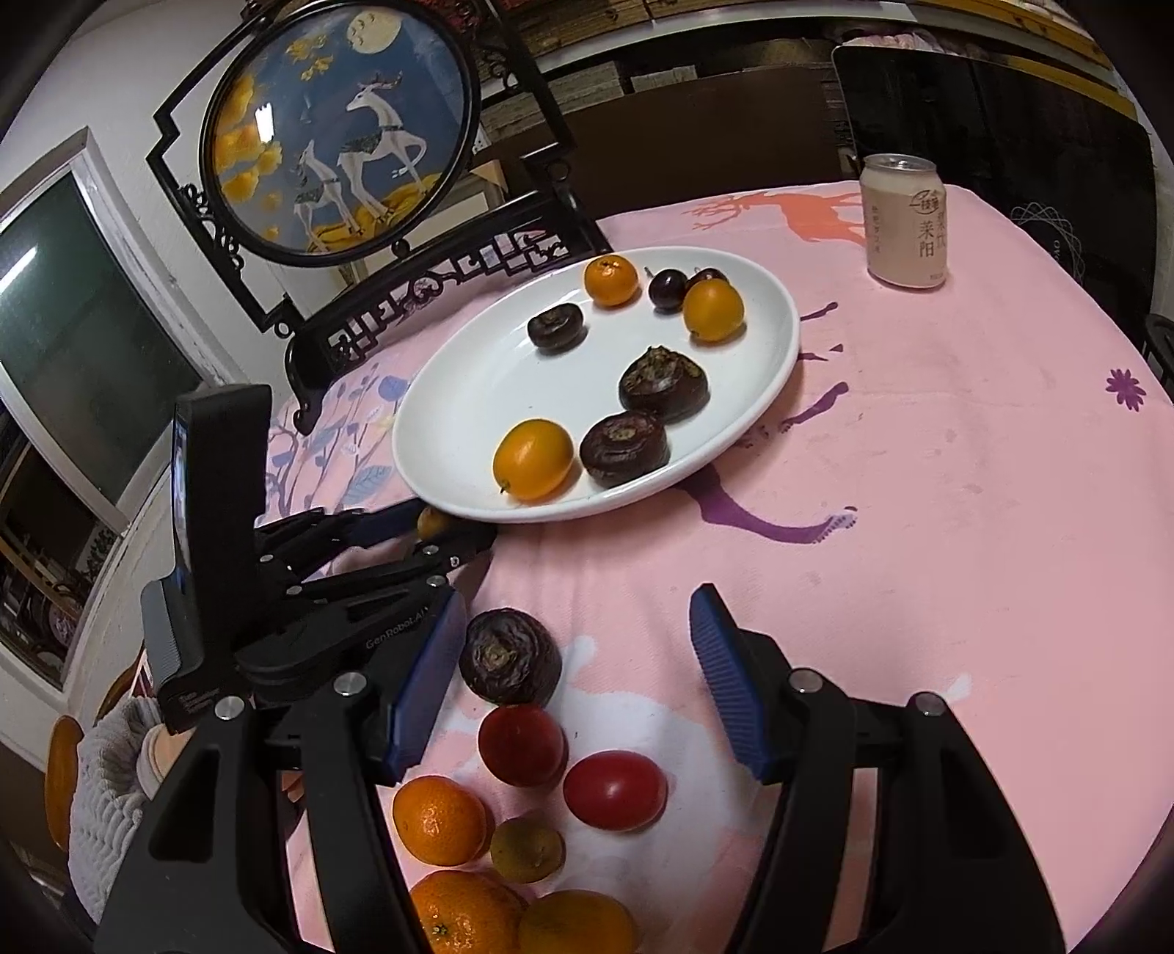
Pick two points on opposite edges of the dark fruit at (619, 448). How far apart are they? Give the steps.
True size ≈ 4.0 cm
Endpoints: (583, 465), (664, 428)
Size in the image = √((664 − 583)² + (465 − 428)²) = 89 px
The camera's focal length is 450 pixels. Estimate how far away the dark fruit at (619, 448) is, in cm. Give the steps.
Distance from the camera = focal length × true size / size in the image = 450 × 4.0 / 89 = 20.2 cm
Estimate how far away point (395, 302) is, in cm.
43.5
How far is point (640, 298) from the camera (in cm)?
31.8
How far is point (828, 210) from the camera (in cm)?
33.8
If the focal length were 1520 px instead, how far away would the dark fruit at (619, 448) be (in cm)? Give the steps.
Distance from the camera = focal length × true size / size in the image = 1520 × 4.0 / 89 = 68.3 cm
